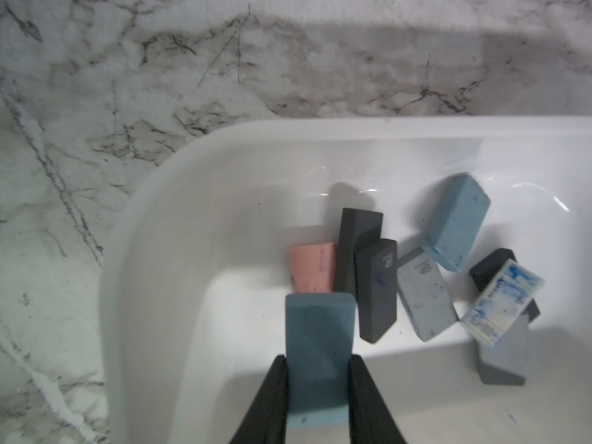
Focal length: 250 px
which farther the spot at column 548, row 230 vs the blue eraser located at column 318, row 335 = spot at column 548, row 230
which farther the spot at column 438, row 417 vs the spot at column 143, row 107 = spot at column 438, row 417
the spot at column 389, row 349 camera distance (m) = 0.137
